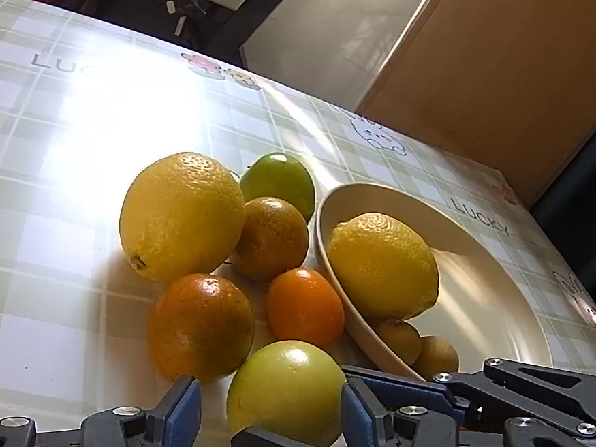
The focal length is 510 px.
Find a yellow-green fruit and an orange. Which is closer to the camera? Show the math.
Yellow-green fruit: at (182, 212), depth ≈ 20.1 cm
Orange: at (304, 307), depth ≈ 22.6 cm
Comparison: 20.1 < 22.6
Answer: yellow-green fruit
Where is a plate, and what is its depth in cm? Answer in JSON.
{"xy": [481, 311], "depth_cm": 34.9}
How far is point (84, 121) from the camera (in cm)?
29.2
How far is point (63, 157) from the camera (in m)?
0.259
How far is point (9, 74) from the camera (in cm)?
28.9
